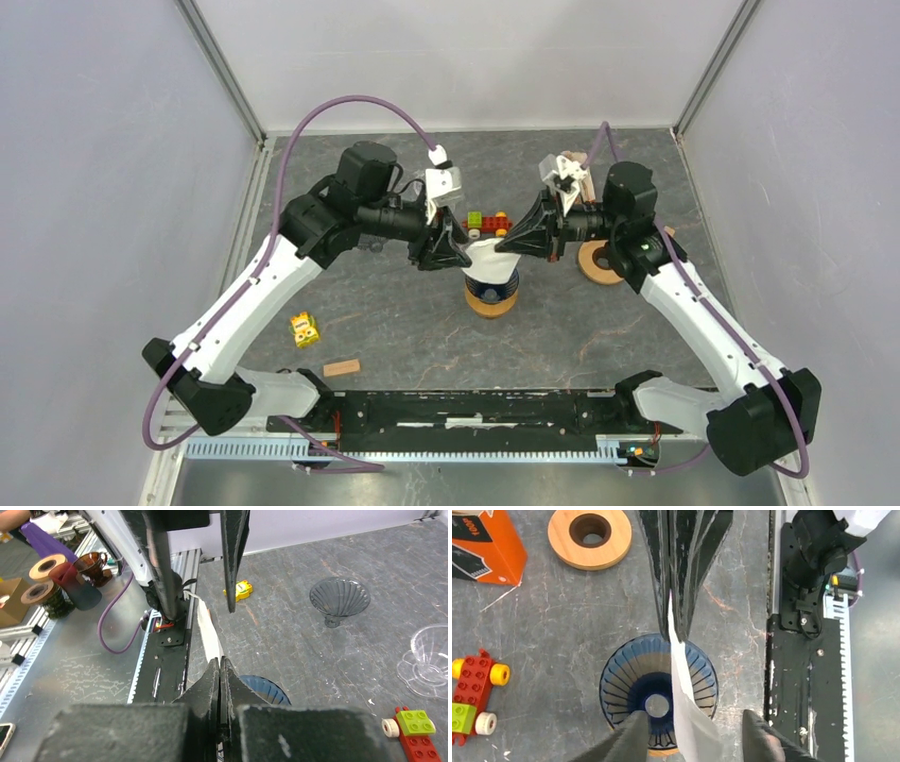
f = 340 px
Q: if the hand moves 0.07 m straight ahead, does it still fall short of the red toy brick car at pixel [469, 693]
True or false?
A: true
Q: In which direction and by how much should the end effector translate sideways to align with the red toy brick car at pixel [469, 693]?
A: 0.275 m to the left
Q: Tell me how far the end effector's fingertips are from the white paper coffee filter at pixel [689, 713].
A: approximately 0.003 m
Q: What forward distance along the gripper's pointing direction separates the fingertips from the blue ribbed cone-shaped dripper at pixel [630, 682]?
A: approximately 0.111 m
